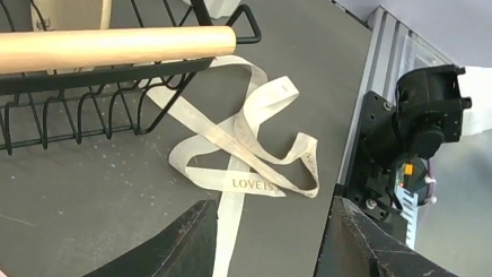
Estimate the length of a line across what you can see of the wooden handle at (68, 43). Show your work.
Real size ≈ 1.8 cm
Endpoints: (68, 30), (69, 67)
Apparent size = √((69 - 68)² + (67 - 30)²) = 37 px
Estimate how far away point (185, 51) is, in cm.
25.6
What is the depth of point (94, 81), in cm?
27.1
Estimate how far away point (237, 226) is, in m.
0.449
